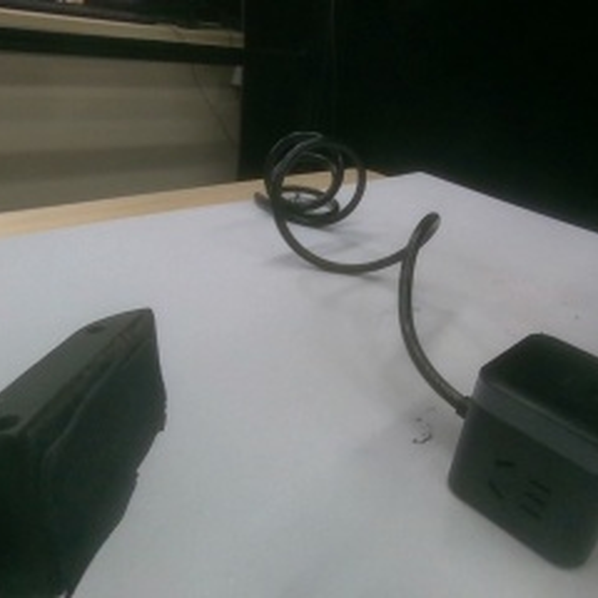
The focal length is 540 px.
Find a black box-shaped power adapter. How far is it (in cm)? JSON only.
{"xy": [546, 459], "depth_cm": 18.8}
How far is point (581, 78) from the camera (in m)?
0.87
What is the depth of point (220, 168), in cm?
183.2
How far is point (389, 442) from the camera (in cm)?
24.6
